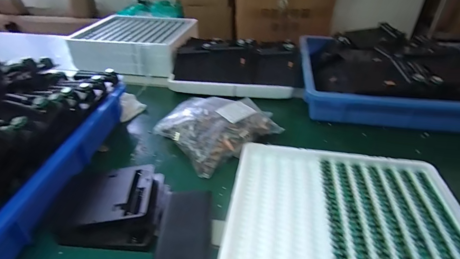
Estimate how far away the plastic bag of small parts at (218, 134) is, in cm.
56.3
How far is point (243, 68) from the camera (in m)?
0.680
